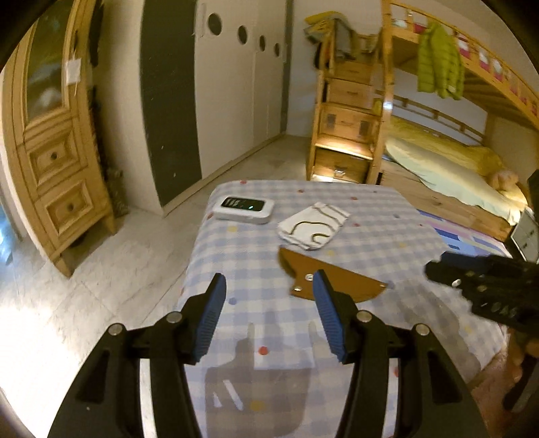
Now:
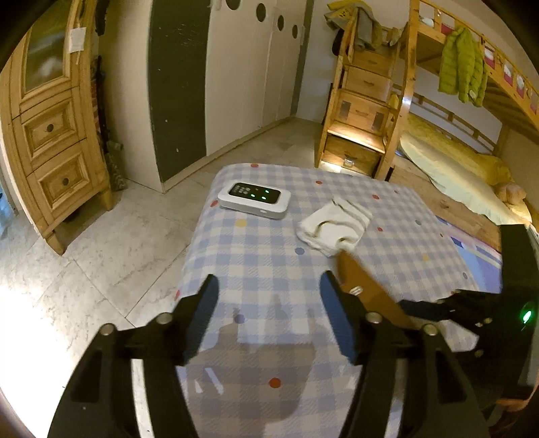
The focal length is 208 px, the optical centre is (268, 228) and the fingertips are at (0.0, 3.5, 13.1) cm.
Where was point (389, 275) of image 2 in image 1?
[365, 261]
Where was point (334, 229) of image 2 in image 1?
[309, 228]
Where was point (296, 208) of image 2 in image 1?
[280, 213]
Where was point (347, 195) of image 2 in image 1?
[326, 199]
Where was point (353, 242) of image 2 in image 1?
[328, 236]
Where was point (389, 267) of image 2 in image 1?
[365, 254]
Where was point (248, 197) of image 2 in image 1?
[238, 207]
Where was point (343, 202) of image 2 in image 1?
[320, 205]
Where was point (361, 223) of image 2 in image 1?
[337, 221]
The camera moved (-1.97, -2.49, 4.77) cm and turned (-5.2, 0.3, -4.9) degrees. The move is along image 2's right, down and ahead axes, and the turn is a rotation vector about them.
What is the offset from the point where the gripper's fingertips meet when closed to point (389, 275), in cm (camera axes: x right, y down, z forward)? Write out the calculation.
Same point in image 1: (365, 261)
Lens distortion: too large to triangulate
Depth by eye ≈ 21.9 cm
Right of the camera ≈ 14.9 cm
Down from the camera ≈ 5.8 cm
From the fingertips = (right, down, depth) - fingertips = (14.9, 5.8, 21.9) - (0.0, 3.5, 13.1) = (14.9, 2.3, 8.8) cm
If I closed now, would that point be between the fingertips? no
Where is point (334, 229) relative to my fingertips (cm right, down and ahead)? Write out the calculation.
Same point in image 1: (309, 228)
Lens distortion: too large to triangulate
Depth by eye ≈ 25.3 cm
Right of the camera ≈ 8.3 cm
Down from the camera ≈ 0.2 cm
From the fingertips = (right, down, depth) - fingertips = (8.3, 0.2, 25.3) - (0.0, 3.5, 13.1) = (8.3, -3.3, 12.2) cm
If I closed now, would that point be between the fingertips? no
